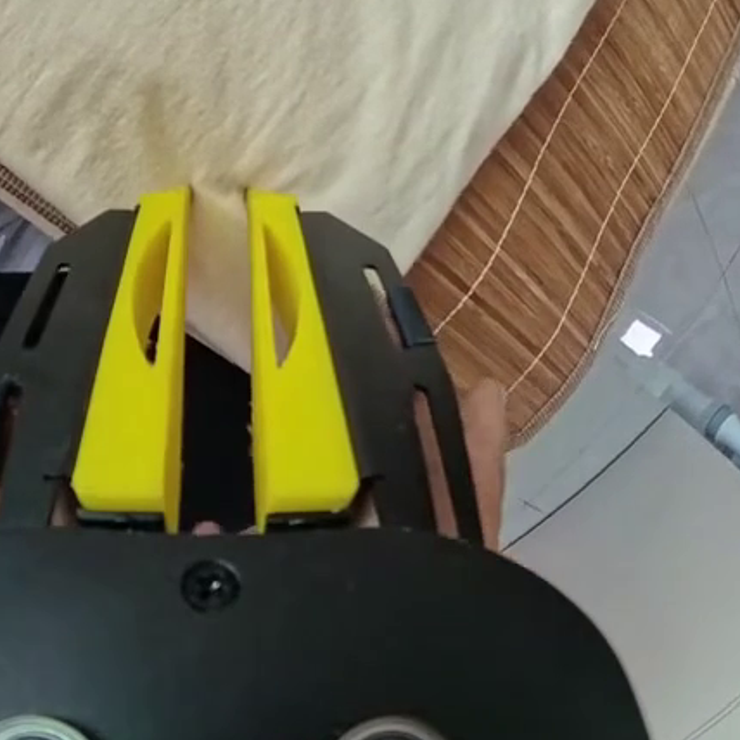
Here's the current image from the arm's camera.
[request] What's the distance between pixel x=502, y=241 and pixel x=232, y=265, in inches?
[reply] about 5.5 inches
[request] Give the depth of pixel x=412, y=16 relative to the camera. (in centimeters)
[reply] about 16.5 centimeters
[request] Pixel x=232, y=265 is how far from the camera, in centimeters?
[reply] about 17.5 centimeters
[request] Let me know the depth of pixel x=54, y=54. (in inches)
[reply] about 4.5 inches
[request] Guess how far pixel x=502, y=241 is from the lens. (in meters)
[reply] about 0.241 meters
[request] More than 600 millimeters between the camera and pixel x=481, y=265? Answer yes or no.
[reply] no
